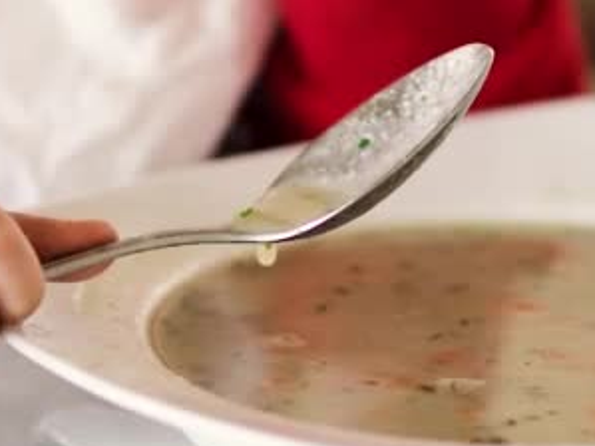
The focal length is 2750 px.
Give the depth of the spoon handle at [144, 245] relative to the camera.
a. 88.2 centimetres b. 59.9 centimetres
b.
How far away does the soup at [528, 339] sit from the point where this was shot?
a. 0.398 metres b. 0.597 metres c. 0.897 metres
b.
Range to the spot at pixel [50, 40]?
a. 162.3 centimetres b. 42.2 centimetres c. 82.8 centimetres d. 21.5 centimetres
c.
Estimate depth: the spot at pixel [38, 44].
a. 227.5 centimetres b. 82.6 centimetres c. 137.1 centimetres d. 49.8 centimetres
b.
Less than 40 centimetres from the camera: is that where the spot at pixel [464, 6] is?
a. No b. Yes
a.
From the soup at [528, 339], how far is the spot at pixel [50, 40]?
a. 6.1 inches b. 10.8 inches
b.
